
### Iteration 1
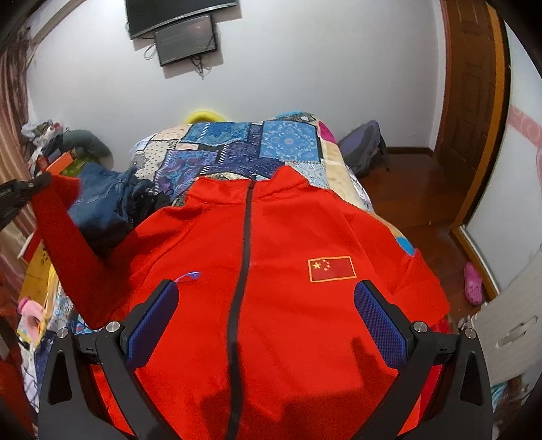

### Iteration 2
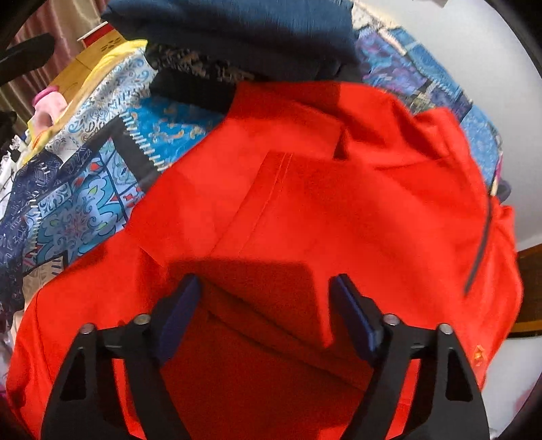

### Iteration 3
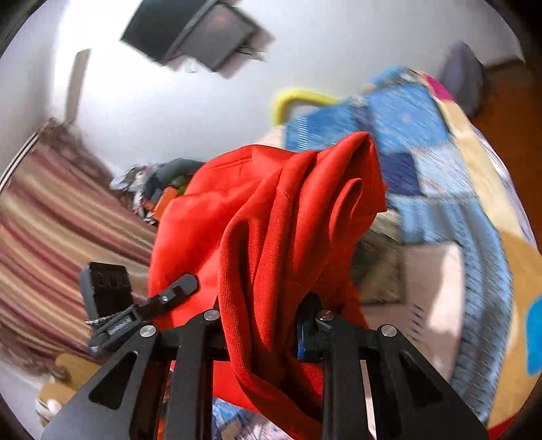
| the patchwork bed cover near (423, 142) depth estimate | 346 millimetres |
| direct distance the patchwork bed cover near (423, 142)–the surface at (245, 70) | 1096 millimetres |
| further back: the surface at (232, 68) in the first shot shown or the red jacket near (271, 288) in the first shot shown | the surface at (232, 68) in the first shot shown |
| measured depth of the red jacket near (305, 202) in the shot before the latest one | 136 millimetres |
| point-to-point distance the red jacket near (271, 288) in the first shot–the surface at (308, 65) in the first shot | 1440 millimetres |
